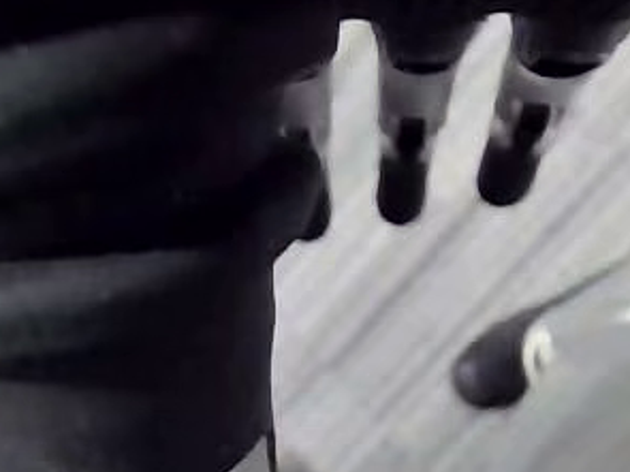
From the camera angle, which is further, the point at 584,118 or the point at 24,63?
the point at 584,118

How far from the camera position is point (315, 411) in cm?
62.1

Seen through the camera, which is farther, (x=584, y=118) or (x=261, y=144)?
(x=584, y=118)

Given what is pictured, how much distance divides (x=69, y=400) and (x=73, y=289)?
14 mm

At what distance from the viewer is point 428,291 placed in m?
0.588

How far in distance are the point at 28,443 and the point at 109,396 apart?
10mm

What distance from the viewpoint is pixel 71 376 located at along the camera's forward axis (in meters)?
0.060

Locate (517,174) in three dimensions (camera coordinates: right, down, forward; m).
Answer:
(0.058, -0.017, 0.182)

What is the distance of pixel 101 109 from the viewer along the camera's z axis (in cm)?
4.8

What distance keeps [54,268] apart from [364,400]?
1.862 ft

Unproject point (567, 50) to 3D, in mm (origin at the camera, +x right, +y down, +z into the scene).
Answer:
(45, -33, 116)

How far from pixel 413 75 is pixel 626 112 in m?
0.461

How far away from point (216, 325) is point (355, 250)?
57.1 cm

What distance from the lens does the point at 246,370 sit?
0.070 metres

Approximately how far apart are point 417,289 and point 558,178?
0.157 metres

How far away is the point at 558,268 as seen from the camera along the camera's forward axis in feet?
1.760

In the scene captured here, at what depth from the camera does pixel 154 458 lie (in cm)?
6.9

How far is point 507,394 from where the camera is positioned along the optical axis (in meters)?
0.529

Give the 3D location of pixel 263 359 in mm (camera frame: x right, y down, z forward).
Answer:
(-6, 14, 74)

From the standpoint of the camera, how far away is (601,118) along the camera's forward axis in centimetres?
54.6
